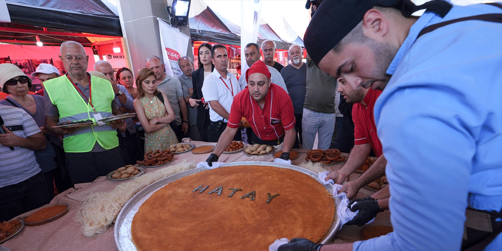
Of the two, the white plate located at x=118, y=117 and the white cloth napkin located at x=343, y=202, which is closest to the camera? -> the white cloth napkin
Which has the larger depth value, the plate of fried dough ring located at x=324, y=157 or the shredded kadayif pastry located at x=117, y=199? -> the plate of fried dough ring
